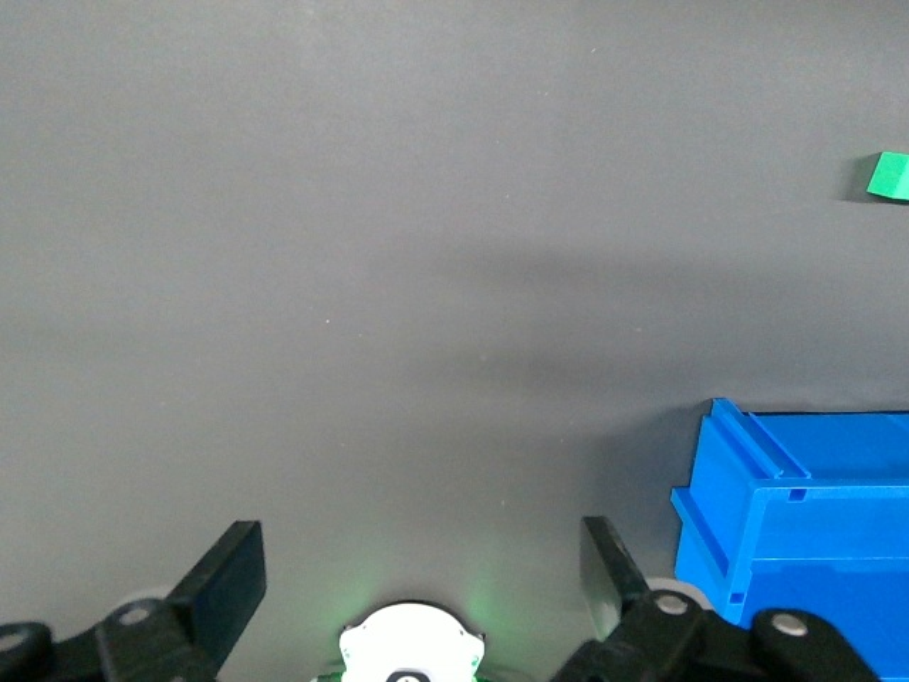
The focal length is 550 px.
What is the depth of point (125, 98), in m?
0.46
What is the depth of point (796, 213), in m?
0.50
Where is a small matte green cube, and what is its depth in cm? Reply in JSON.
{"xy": [888, 183], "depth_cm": 46.9}
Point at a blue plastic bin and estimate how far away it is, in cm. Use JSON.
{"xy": [793, 510], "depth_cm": 62.2}
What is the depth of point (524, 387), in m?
0.57
